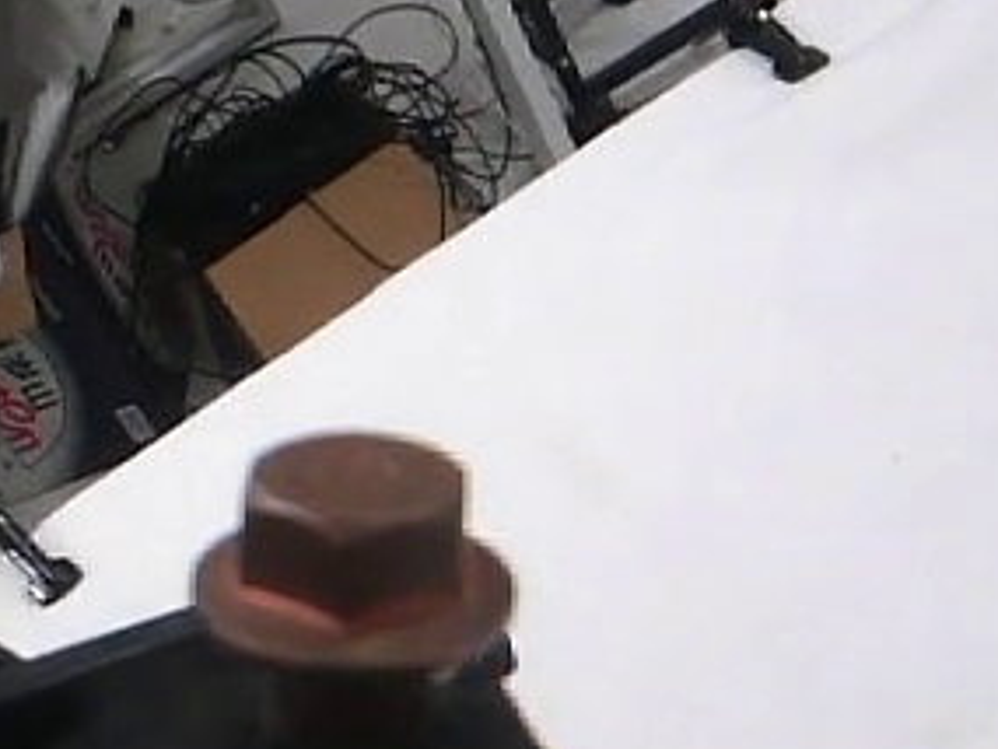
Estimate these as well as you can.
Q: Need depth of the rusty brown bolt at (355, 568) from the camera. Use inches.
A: 4.1in
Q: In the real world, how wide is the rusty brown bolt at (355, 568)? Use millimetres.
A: 18mm
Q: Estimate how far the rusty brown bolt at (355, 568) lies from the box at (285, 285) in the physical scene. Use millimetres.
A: 1889mm
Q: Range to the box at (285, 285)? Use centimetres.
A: 199.1cm
